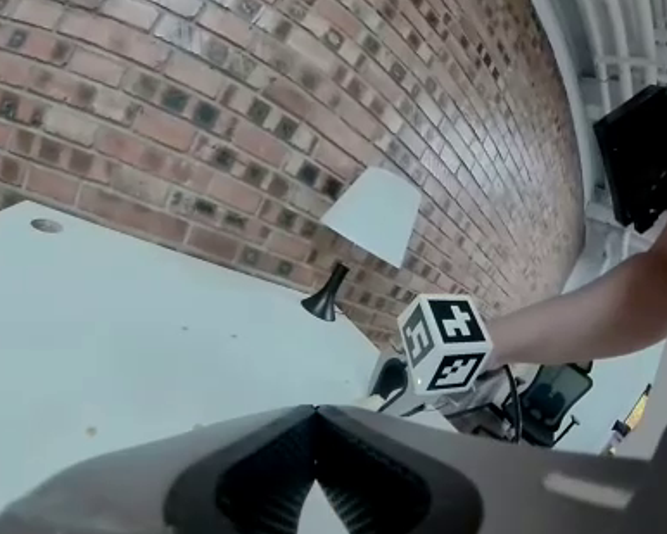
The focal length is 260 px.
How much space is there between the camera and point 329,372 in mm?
406

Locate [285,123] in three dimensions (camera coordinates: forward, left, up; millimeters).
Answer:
(536, 101, 321)

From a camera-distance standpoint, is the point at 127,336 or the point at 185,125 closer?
the point at 127,336

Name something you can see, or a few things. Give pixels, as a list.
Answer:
- flat matte white table (6, 360)

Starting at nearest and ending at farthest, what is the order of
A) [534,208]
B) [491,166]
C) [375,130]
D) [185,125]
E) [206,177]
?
[185,125], [206,177], [375,130], [491,166], [534,208]

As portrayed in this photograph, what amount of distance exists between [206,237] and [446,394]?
21.29 inches

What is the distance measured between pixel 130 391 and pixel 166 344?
86 millimetres

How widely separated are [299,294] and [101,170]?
0.554 metres

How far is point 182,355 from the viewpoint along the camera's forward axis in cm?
26.1

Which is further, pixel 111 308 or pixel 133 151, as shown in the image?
pixel 133 151

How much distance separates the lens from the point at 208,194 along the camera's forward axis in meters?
0.513

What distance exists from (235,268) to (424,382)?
507 millimetres

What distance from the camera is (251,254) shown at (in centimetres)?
61.9

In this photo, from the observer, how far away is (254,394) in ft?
0.892

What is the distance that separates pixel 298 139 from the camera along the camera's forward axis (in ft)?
1.852

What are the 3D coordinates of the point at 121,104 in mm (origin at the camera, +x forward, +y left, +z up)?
(357, 390, 313)

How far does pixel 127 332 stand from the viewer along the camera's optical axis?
0.237 metres

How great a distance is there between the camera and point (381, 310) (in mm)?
950
